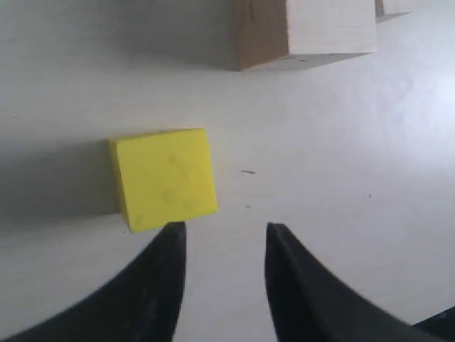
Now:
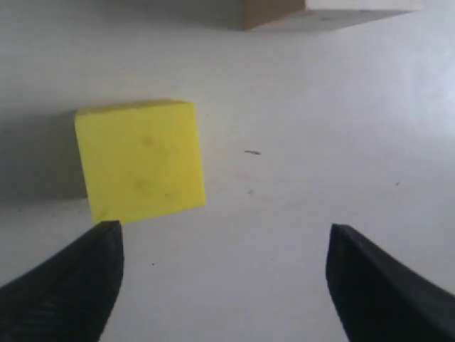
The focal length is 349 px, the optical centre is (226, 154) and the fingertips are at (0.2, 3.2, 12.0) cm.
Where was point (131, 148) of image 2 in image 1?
[160, 166]
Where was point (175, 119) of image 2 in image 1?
[192, 142]
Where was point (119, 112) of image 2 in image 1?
[150, 137]
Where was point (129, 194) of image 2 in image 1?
[159, 202]
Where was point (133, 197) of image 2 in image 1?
[162, 205]
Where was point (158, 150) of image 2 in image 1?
[181, 167]
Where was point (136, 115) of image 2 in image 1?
[163, 139]
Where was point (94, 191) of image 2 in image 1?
[132, 202]
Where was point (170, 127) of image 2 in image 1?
[189, 148]
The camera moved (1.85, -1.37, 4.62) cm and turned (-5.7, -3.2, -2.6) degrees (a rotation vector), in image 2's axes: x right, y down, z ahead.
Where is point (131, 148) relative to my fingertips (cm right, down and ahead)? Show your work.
Same point in image 1: (160, 166)
Lens distortion: small
With the camera's turn undone = (160, 166) rotated by (5.7, 3.2, 2.6) degrees = (180, 129)
Disparity in x = 180 - 131 = 49 px
Pixels from centre = 180 - 226 = -46 px
Depth = (focal length * move right - pixels from centre * move ahead) / disparity = (349 * 1.85 - (-46) * 4.62) / 49 = (645.65 - (-212.52)) / 49 = 858.17 / 49 = 17.5 cm
Right of the camera = (x - centre x) * depth / focal length = (131 - 226) * 17.5 / 349 = -4.8 cm
Down from the camera = (y - centre y) * depth / focal length = (148 - 154) * 17.5 / 349 = -0.3 cm
From the fingertips = (right, down, depth) - fingertips = (-4.8, -0.3, 17.5) - (0.2, 3.2, 12.0) = (-5.0, -3.5, 5.5) cm
Between the fingers? no
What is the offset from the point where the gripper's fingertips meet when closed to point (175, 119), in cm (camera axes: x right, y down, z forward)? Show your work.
Same point in image 1: (192, 142)
Lens distortion: small
With the camera's turn undone = (192, 142) rotated by (5.7, 3.2, 2.6) degrees = (213, 106)
Disparity in x = 213 - 175 = 38 px
Pixels from centre = 213 - 226 = -13 px
Depth = (focal length * move right - pixels from centre * move ahead) / disparity = (349 * 1.85 - (-13) * 4.62) / 38 = (645.65 - (-60.06)) / 38 = 705.71 / 38 = 18.6 cm
Right of the camera = (x - centre x) * depth / focal length = (175 - 226) * 18.6 / 349 = -2.7 cm
Down from the camera = (y - centre y) * depth / focal length = (119 - 154) * 18.6 / 349 = -1.9 cm
From the fingertips = (right, down, depth) - fingertips = (-2.7, -1.9, 18.6) - (0.2, 3.2, 12.0) = (-2.9, -5.1, 6.6) cm
Between the fingers? no
